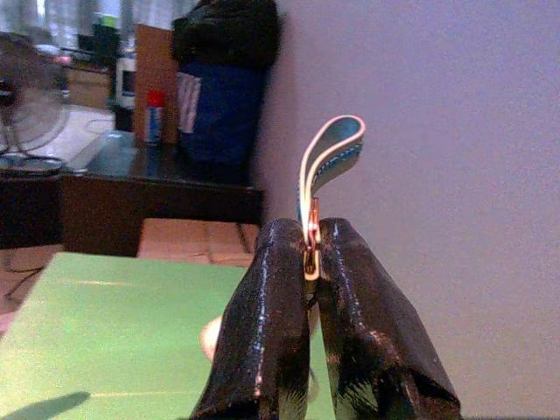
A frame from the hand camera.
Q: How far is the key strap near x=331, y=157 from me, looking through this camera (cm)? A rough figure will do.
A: 11 centimeters.
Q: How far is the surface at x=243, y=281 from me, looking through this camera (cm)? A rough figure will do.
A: 7 centimeters.
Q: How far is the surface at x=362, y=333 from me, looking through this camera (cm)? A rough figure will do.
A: 6 centimeters.
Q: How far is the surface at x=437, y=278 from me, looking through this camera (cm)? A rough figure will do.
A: 38 centimeters.
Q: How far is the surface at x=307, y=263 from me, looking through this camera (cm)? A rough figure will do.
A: 9 centimeters.
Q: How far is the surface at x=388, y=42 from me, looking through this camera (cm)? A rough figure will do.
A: 50 centimeters.
